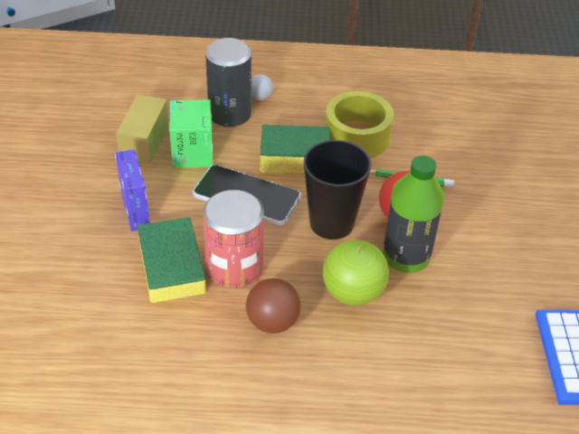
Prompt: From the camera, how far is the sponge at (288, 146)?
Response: 49.7 inches.

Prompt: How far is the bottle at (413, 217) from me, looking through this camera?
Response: 42.6 inches.

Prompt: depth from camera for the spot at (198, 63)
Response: 57.2 inches.

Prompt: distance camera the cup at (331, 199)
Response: 44.3 inches.

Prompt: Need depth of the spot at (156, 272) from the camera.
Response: 43.5 inches.

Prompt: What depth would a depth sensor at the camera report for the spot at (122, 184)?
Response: 45.7 inches.

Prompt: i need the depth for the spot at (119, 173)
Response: 45.8 inches.

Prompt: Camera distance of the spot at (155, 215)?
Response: 47.8 inches.

